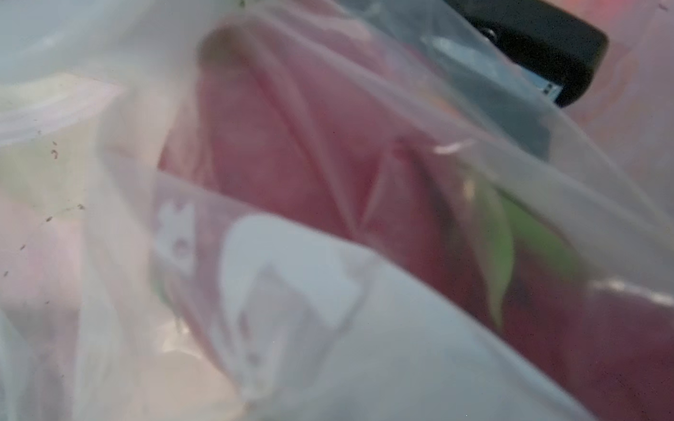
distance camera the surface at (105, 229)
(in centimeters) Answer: 16.4 cm.
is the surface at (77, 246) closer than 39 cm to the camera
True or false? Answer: True.
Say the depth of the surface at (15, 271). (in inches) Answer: 6.6 in.
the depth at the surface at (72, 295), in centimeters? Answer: 16.1 cm.
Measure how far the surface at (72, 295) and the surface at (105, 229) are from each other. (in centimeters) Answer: 3.7 cm.
